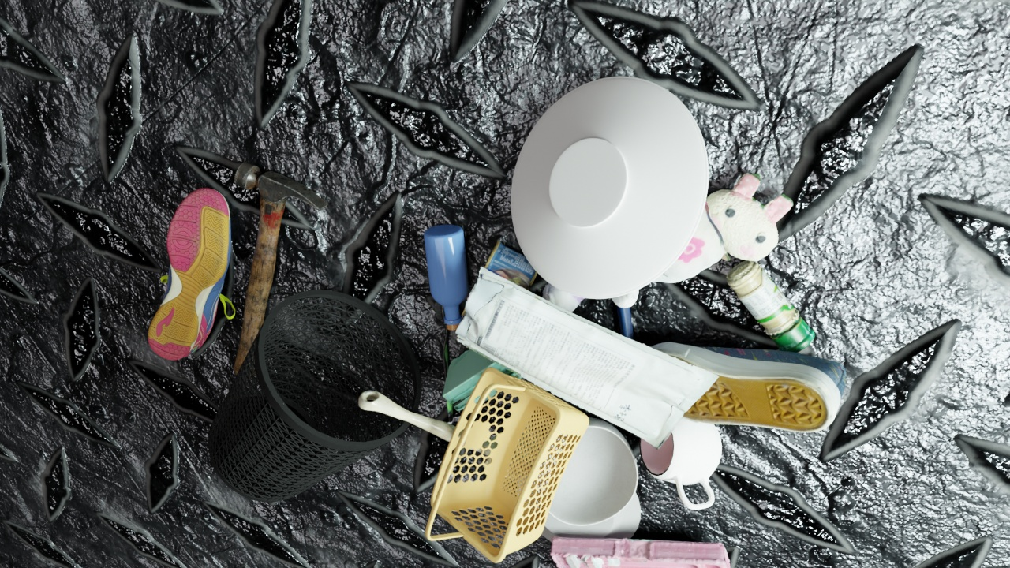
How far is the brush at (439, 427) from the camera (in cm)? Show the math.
Opposite edges: (359, 395), (524, 390)
Physical span across the view ≈ 20.7 cm
Span in pixels = √((524 - 359)² + (395 - 390)²) = 165 px
Focal length ≈ 720 px
Distance from the camera = focal length × physical span / span in pixels = 720 × 20.7 / 165 = 90.3 cm
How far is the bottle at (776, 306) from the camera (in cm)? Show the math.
Opposite edges: (738, 263), (809, 352)
Physical span across the view ≈ 12.3 cm
Span in pixels = √((809 - 738)² + (352 - 263)²) = 114 px
Distance from the camera = focal length × physical span / span in pixels = 720 × 12.3 / 114 = 77.7 cm
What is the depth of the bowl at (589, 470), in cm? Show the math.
Opposite edges: (593, 418), (593, 536)
Physical span across the view ≈ 14.9 cm
Span in pixels = 536 - 418 = 118 px
Distance from the camera = focal length × physical span / span in pixels = 720 × 14.9 / 118 = 90.9 cm
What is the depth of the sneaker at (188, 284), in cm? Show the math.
Opposite edges: (210, 188), (176, 360)
Physical span across the view ≈ 24.2 cm
Span in pixels = √((210 - 176)² + (360 - 188)²) = 175 px
Distance from the camera = focal length × physical span / span in pixels = 720 × 24.2 / 175 = 99.6 cm
